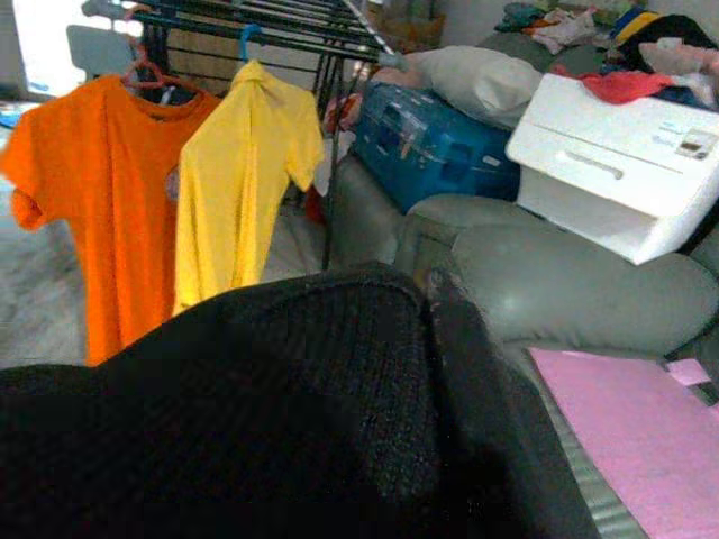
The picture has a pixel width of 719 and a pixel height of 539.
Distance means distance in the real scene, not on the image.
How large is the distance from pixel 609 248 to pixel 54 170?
0.980 meters

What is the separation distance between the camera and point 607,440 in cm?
65.1

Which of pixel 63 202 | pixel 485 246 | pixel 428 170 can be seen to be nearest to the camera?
pixel 63 202

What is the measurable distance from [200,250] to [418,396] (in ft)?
2.431

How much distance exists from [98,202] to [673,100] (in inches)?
39.73

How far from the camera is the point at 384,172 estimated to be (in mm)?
1237

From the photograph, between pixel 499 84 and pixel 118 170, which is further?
pixel 499 84

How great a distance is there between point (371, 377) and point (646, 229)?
949 millimetres

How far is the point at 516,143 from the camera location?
948 millimetres

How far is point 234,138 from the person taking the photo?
0.749 m

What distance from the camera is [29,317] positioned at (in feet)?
3.839

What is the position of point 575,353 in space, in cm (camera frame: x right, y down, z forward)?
(37.4, 15.4, 79.3)

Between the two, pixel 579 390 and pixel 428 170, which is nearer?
pixel 579 390

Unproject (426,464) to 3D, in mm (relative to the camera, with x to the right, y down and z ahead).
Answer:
(9, 26, 60)

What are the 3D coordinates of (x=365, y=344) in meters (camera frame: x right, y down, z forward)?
(0.001, 0.012, 0.067)

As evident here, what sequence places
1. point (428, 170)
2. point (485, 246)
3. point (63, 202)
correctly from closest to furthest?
point (63, 202), point (485, 246), point (428, 170)

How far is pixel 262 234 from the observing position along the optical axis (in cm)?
88.7

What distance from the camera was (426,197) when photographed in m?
1.083

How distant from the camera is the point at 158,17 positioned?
697 mm

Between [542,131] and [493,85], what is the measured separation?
0.213 metres

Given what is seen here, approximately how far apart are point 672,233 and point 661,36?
591 mm

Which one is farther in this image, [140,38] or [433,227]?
[433,227]

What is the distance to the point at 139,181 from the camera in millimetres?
749
